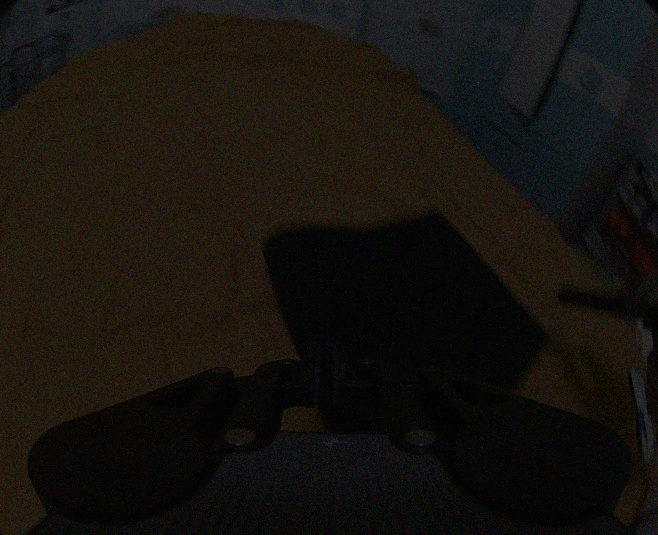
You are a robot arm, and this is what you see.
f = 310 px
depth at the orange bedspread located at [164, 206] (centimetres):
35
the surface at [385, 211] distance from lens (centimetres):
42
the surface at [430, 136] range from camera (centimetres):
69
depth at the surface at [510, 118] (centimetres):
137
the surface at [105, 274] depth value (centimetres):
26
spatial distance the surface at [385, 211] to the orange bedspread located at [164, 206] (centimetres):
30
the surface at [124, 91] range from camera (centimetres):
61
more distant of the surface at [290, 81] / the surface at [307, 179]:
surface at [290, 81]
